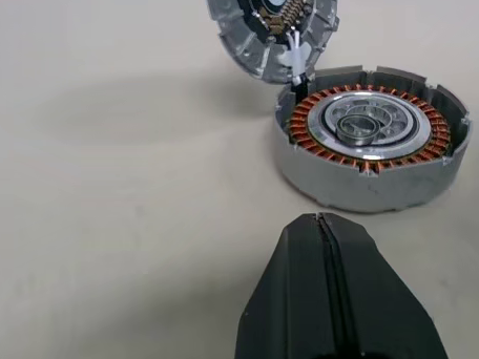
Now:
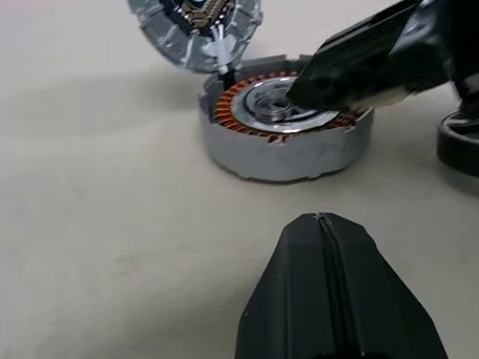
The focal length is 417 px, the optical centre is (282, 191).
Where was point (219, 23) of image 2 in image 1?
[294, 29]
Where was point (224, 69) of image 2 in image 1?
[297, 80]
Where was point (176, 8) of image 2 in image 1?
[255, 13]
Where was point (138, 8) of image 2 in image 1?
[219, 15]
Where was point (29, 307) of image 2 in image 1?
[102, 345]
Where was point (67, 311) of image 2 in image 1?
[143, 353]
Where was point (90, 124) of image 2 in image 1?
[149, 130]
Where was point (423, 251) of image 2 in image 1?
out of view
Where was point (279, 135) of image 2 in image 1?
[365, 163]
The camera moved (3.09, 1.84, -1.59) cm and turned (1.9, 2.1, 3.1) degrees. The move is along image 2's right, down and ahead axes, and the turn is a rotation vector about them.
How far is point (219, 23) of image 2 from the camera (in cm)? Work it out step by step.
In image 1: (294, 29)
Lens distortion: small
With the camera's turn undone = (294, 29) rotated by (-1.9, -2.1, -3.1) degrees = (270, 45)
Disparity in x = 270 - 219 = 51 px
Pixels from centre = 270 - 282 = -12 px
Depth = (focal length * move right - pixels from centre * move ahead) / disparity = (417 * 3.09 - (-12) * (-1.59)) / 51 = (1288.53 - 19.08) / 51 = 1269.45 / 51 = 24.9 cm
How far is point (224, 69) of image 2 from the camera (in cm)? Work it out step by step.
In image 1: (297, 80)
Lens distortion: small
With the camera's turn undone = (297, 80) rotated by (-1.9, -2.1, -3.1) degrees = (276, 94)
Disparity in x = 276 - 224 = 52 px
Pixels from centre = 276 - 282 = -6 px
Depth = (focal length * move right - pixels from centre * move ahead) / disparity = (417 * 3.09 - (-6) * (-1.59)) / 52 = (1288.53 - 9.54) / 52 = 1278.99 / 52 = 24.6 cm
